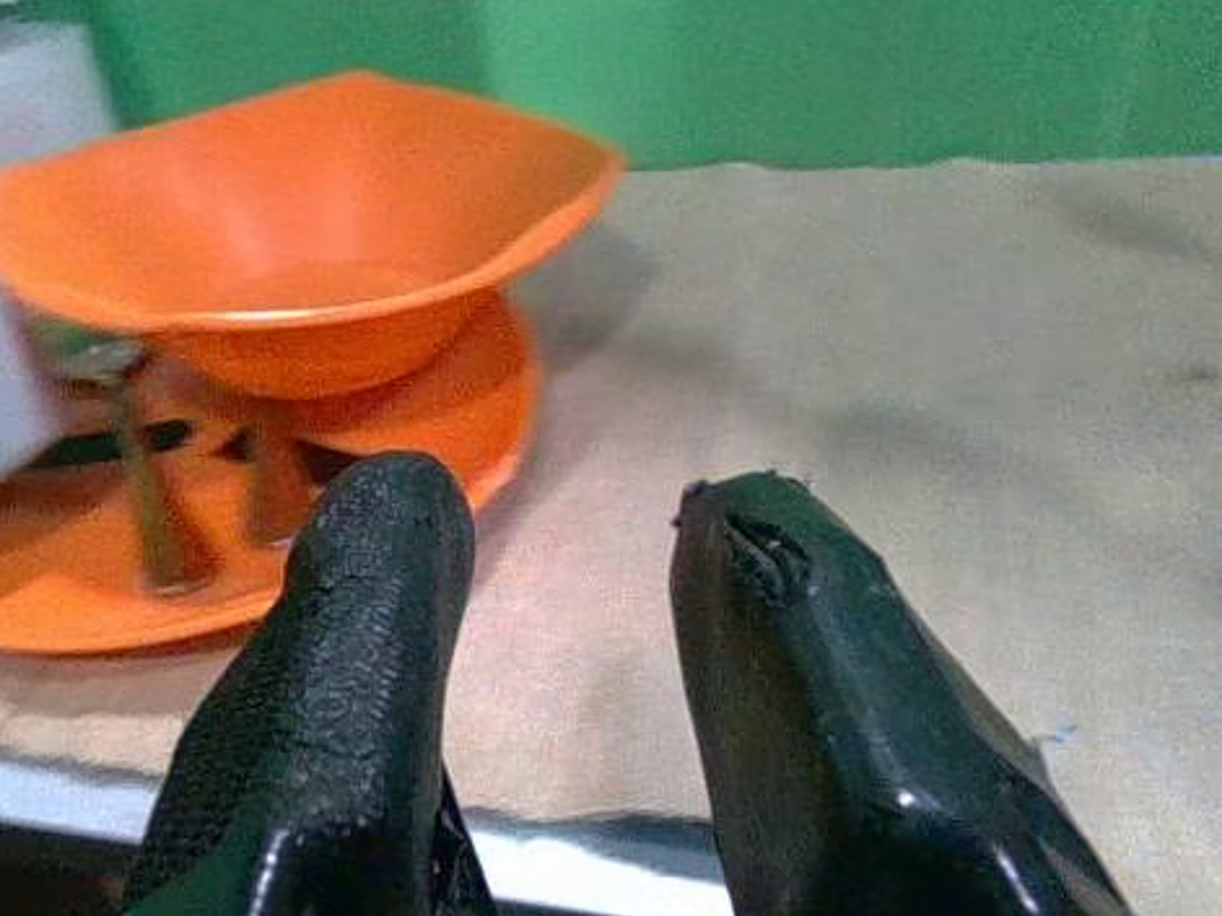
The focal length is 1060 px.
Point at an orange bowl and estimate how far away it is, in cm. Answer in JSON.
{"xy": [304, 240], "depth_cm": 38.0}
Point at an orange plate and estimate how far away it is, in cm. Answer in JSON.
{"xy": [27, 569], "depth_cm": 28.4}
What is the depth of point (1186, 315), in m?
0.326
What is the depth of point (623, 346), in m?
0.349
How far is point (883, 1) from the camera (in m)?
0.396
